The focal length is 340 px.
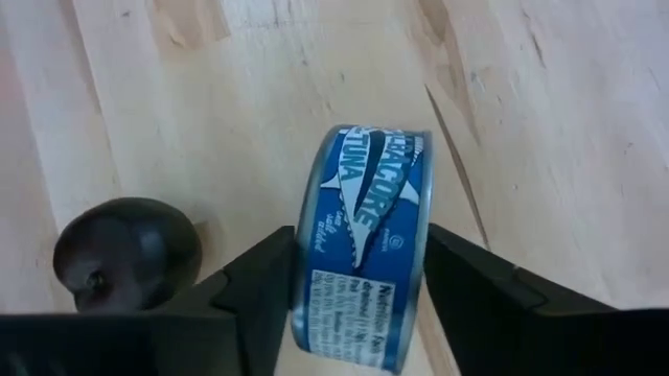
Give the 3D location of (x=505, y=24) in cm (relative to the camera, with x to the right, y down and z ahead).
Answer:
(8.5, -8.0, 16.7)

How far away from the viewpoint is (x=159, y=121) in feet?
0.622

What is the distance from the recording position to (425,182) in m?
0.091

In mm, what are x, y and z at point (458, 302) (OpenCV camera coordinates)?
(32, 29, 85)

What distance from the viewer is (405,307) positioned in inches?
3.41

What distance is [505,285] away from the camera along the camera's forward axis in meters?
0.068

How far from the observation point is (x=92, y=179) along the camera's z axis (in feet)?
0.635

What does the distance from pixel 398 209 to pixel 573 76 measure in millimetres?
135

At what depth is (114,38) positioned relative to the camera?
0.197m

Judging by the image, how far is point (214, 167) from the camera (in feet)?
0.601

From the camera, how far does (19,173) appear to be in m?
0.200

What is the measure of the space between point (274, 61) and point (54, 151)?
14.1cm

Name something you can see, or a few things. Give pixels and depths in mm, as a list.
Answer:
- tuna can (360, 245): 87 mm

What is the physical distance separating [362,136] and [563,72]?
123 mm

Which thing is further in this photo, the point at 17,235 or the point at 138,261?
the point at 17,235

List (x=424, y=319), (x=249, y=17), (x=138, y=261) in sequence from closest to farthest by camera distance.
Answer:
(x=138, y=261)
(x=424, y=319)
(x=249, y=17)

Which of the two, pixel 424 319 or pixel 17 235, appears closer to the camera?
pixel 424 319

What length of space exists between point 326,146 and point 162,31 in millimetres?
152
